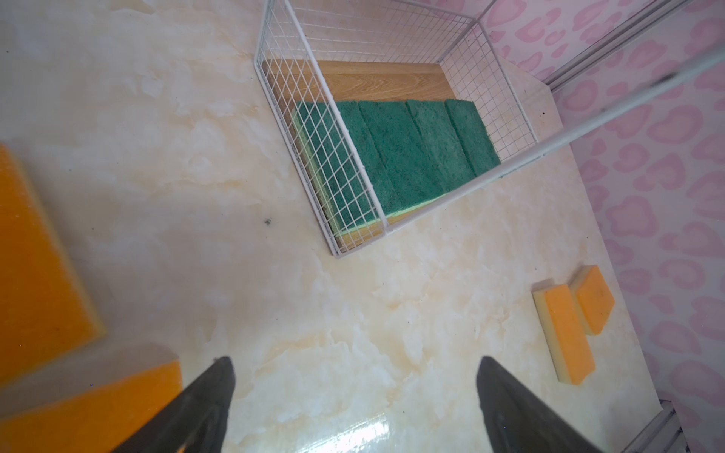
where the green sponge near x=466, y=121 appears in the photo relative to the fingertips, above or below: above
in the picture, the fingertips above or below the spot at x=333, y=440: above
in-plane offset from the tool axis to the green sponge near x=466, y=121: right by 162 millimeters, up by 51 millimeters
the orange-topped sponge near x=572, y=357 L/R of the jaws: right
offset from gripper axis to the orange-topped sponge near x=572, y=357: right by 307 millimeters, down by 222 millimeters
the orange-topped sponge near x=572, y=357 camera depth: 350 millimeters
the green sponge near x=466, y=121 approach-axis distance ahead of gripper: 311 millimeters
